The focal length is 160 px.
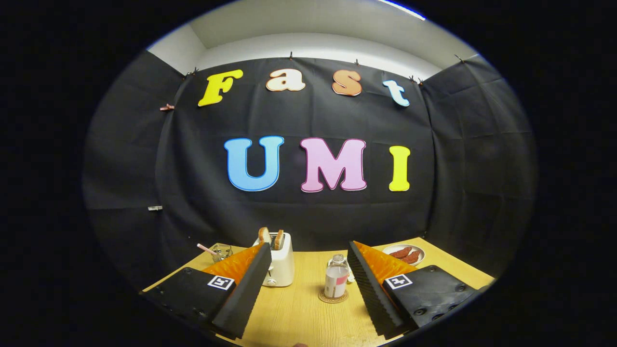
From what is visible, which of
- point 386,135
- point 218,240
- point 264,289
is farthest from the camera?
point 386,135

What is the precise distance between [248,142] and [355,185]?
2.008ft

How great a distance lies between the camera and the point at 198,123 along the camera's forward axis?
688mm

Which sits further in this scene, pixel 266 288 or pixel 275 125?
pixel 275 125

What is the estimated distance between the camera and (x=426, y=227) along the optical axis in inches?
35.84

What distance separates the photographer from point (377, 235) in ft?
2.716

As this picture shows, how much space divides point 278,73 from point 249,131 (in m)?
0.502

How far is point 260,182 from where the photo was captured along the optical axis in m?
0.739

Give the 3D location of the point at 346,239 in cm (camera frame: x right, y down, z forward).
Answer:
(18.7, 37.7, 79.7)

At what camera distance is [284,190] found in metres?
0.757

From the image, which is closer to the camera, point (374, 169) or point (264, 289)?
point (264, 289)

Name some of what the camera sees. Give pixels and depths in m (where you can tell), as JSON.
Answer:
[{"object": "round brown coaster", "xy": [333, 297], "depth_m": 0.334}, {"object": "clear cup", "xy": [344, 268]}, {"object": "light wooden bench", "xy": [293, 313]}]

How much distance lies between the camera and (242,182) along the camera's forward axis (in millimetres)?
725

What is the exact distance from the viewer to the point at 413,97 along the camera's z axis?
0.939 meters

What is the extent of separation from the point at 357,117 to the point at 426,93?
90.1cm

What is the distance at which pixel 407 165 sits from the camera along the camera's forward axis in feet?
2.875

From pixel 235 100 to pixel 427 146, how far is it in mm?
1333

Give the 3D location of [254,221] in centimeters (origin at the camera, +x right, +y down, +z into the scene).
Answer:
(-29.2, 24.1, 72.7)
